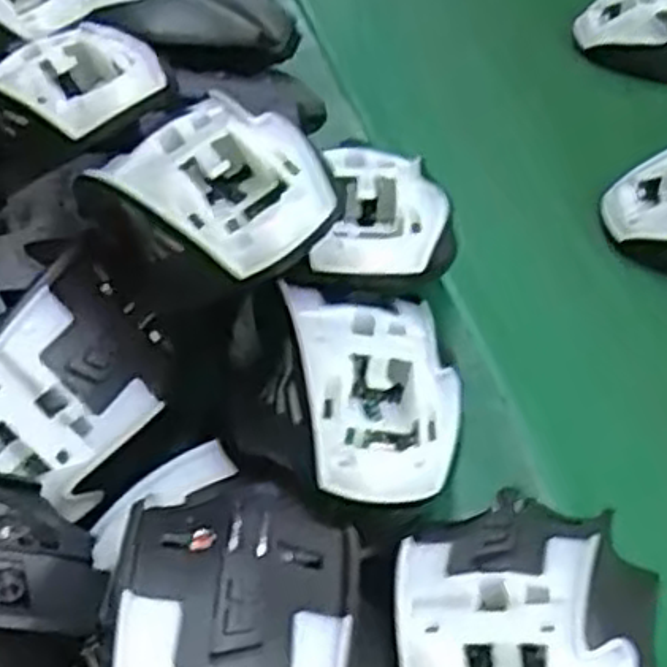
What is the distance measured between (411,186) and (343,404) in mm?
93

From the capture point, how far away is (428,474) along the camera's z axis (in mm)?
293

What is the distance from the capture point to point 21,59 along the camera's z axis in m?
0.349

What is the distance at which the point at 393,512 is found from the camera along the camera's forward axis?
0.293 metres

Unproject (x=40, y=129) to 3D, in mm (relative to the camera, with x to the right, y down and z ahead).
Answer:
(-96, -67, 331)

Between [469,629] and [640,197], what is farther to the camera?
[640,197]

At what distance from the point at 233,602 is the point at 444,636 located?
0.055m

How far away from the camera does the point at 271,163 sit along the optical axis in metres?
0.308

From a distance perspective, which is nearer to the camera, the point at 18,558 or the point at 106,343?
the point at 18,558

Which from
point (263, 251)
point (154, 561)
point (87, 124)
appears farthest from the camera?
point (87, 124)

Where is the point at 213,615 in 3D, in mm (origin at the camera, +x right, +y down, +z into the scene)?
(-27, 62, 222)

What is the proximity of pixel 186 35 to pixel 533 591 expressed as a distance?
308 mm

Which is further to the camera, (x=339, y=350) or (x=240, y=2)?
(x=240, y=2)

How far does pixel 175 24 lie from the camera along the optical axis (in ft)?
1.482

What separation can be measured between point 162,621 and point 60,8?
0.277 m

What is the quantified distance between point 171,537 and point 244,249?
84mm

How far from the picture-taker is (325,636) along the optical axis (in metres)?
0.230

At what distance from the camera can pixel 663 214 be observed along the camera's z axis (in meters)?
0.427

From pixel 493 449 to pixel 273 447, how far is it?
0.107m

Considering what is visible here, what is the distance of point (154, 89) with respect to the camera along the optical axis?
32.9cm

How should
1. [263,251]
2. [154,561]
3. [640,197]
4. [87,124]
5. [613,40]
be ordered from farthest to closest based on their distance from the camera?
[613,40] → [640,197] → [87,124] → [263,251] → [154,561]

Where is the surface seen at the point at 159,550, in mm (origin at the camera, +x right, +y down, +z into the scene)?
(-43, 53, 248)

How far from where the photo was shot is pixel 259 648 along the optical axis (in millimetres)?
218
